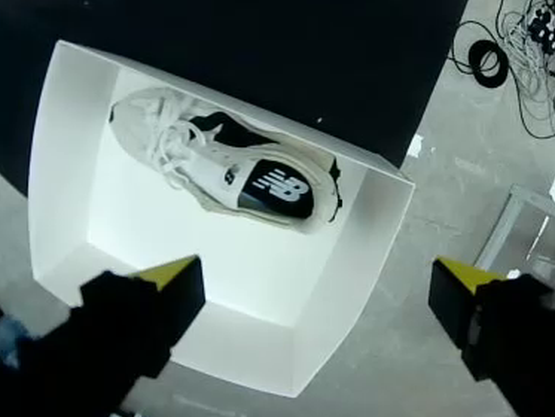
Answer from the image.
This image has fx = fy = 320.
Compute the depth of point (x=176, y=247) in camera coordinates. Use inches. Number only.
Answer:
17.2
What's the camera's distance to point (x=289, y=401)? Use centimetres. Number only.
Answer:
168.4
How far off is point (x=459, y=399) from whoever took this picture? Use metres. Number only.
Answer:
1.695
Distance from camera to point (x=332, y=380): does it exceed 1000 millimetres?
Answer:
yep
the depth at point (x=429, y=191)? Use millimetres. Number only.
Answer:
1177
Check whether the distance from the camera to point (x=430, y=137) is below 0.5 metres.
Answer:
nope
